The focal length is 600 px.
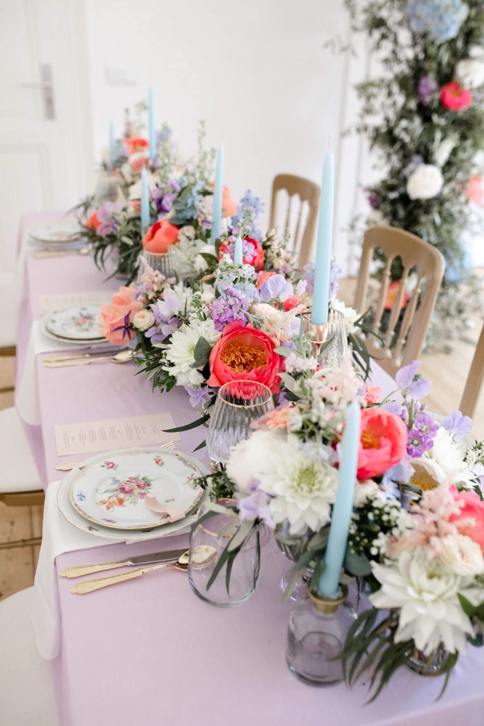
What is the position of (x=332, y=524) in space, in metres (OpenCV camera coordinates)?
(0.10, 0.17, 0.64)

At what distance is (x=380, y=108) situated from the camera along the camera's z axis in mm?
3234

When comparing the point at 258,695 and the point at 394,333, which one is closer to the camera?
the point at 258,695

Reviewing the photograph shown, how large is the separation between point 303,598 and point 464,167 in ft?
9.35

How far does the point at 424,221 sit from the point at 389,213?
8.7 inches

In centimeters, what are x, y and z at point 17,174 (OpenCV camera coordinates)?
(-131, -110, 353)

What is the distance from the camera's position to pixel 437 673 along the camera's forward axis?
0.71 metres

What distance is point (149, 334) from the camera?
3.85ft

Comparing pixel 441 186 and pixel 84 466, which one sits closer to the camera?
pixel 84 466

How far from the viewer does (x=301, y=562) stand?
65cm

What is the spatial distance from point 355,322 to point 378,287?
282 cm

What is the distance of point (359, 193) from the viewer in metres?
4.19

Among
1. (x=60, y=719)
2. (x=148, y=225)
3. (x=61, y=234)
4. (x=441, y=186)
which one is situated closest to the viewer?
(x=60, y=719)

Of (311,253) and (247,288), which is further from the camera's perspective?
(311,253)

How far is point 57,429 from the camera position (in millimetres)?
1183

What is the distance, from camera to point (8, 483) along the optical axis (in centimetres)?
146

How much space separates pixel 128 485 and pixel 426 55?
2723 millimetres

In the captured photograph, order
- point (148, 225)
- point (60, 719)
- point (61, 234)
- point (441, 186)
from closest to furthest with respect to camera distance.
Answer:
point (60, 719) < point (148, 225) < point (61, 234) < point (441, 186)

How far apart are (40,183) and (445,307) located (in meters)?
2.48

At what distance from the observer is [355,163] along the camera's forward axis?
4094 millimetres

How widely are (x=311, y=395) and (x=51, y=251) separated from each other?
173 cm

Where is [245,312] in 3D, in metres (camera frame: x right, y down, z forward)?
(0.01, -0.08, 0.98)

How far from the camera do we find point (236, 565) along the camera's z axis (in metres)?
0.75
